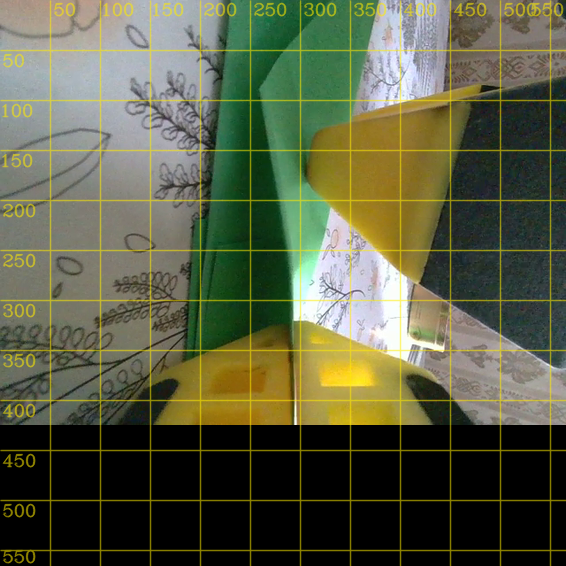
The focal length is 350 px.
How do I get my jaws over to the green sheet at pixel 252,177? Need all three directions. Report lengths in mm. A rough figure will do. left by 11 mm; up by 41 mm; forward by 16 mm
